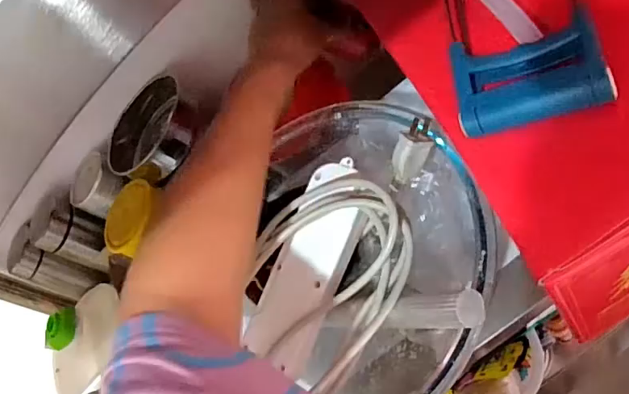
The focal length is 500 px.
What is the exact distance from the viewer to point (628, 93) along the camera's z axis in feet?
0.67

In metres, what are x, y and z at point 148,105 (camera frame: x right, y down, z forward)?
(-0.186, -0.105, 0.527)

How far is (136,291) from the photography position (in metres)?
0.29

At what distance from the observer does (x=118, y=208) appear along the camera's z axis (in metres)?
0.51

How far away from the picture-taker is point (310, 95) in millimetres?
516

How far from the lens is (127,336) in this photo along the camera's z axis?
0.868ft

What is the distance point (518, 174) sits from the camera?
0.23m

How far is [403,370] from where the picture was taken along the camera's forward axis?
1.400ft

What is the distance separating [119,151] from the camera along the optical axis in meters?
0.54

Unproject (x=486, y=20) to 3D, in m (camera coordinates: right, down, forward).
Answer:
(0.104, -0.113, 0.284)

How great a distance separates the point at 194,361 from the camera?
0.26 m
